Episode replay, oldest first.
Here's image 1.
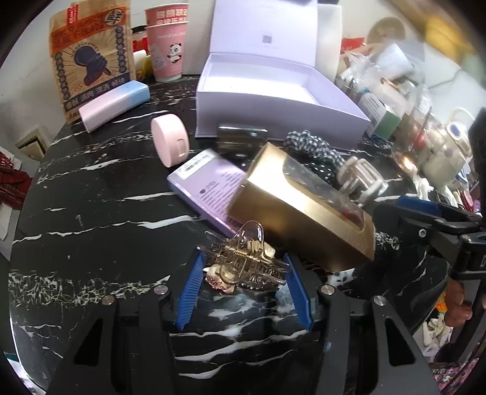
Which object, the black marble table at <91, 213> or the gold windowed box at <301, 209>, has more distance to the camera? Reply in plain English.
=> Between the black marble table at <91, 213> and the gold windowed box at <301, 209>, the one lying at greater depth is the black marble table.
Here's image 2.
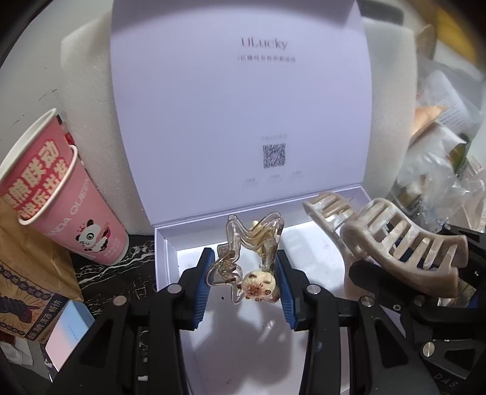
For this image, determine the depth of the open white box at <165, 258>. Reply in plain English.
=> From the lens, the open white box at <165, 258> is about 15.5 centimetres away.
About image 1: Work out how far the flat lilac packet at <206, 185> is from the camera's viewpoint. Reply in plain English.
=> The flat lilac packet at <206, 185> lies at roughly 14.8 centimetres from the camera.
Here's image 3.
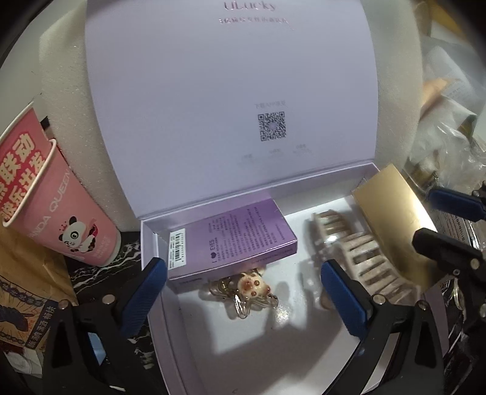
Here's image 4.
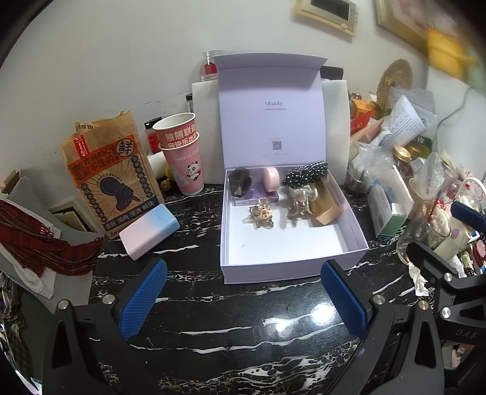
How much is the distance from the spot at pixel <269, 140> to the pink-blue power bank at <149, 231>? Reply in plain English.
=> As the crow flies, the spot at pixel <269, 140> to the pink-blue power bank at <149, 231> is 30.0 centimetres.
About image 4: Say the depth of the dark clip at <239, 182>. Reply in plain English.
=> The dark clip at <239, 182> sits 35.4 centimetres from the camera.
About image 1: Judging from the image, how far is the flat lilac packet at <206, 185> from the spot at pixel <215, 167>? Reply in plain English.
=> Between the flat lilac packet at <206, 185> and the spot at pixel <215, 167>, the distance is 2.2 centimetres.
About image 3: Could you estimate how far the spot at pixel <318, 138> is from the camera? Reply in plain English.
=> The depth of the spot at pixel <318, 138> is 12.7 centimetres.
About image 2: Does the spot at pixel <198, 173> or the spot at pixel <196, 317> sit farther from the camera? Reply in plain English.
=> Of the spot at pixel <198, 173> and the spot at pixel <196, 317>, the more distant from the viewpoint is the spot at pixel <198, 173>.
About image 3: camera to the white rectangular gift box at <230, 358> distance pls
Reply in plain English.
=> The depth of the white rectangular gift box at <230, 358> is 11.8 centimetres.
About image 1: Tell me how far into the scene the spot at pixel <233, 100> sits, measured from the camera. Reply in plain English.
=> From the look of it, the spot at pixel <233, 100> is 17.0 centimetres from the camera.
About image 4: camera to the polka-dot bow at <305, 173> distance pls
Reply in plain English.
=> In camera coordinates, the polka-dot bow at <305, 173> has a depth of 33.4 centimetres.
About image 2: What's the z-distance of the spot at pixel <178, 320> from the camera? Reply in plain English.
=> Relative to the camera, the spot at pixel <178, 320> sits at a depth of 6.4 centimetres.
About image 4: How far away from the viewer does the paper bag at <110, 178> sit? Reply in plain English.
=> The depth of the paper bag at <110, 178> is 28.1 centimetres.
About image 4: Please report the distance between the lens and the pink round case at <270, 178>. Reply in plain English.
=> The z-distance from the camera to the pink round case at <270, 178> is 35.4 centimetres.
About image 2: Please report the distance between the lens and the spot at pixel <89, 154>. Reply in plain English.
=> From the lens, the spot at pixel <89, 154> is about 12.0 centimetres away.
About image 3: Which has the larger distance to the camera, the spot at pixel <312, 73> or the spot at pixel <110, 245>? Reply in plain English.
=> Of the spot at pixel <312, 73> and the spot at pixel <110, 245>, the one with the larger depth is the spot at pixel <110, 245>.
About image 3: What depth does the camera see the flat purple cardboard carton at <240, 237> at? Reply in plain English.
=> From the look of it, the flat purple cardboard carton at <240, 237> is 12.8 centimetres from the camera.
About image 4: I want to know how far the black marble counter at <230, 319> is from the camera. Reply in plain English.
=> The range from the camera to the black marble counter at <230, 319> is 23.4 centimetres.
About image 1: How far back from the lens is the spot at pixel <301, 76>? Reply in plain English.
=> The spot at pixel <301, 76> appears at a camera distance of 32.5 centimetres.
